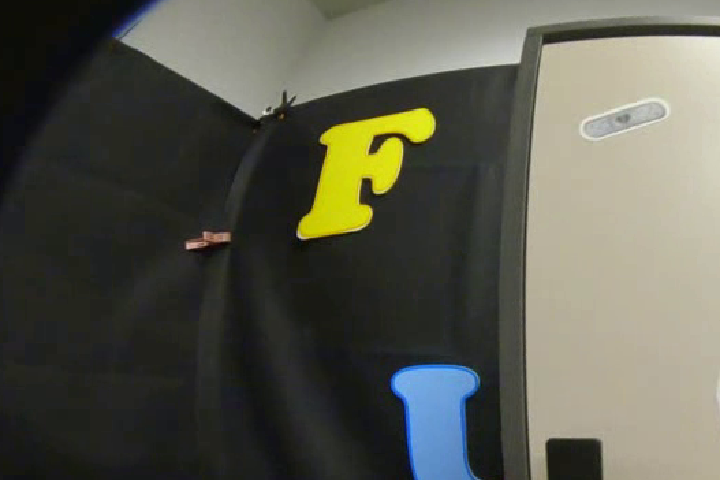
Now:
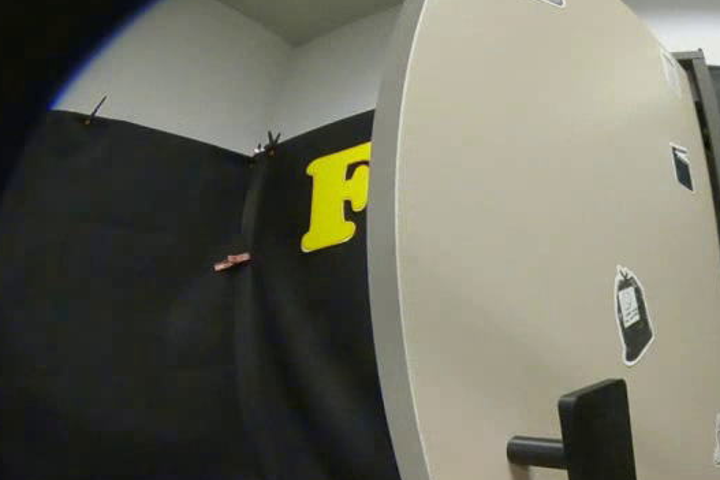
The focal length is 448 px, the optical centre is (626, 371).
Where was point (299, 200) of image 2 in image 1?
[305, 174]
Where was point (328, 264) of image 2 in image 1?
[327, 257]
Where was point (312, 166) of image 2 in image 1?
[328, 134]
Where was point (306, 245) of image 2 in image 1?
[304, 230]
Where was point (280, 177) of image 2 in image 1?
[285, 145]
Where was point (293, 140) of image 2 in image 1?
[309, 104]
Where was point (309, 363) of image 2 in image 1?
[288, 383]
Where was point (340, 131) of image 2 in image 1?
[370, 99]
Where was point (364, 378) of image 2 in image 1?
[360, 412]
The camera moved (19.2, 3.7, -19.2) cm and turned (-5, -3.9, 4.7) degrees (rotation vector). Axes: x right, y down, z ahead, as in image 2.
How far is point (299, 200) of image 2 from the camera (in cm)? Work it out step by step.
Same point in image 1: (305, 174)
Lens distortion: too large to triangulate
Depth ≈ 83.7 cm
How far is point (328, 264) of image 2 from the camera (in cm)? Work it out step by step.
Same point in image 1: (327, 257)
Lens distortion: too large to triangulate
Depth ≈ 85.9 cm
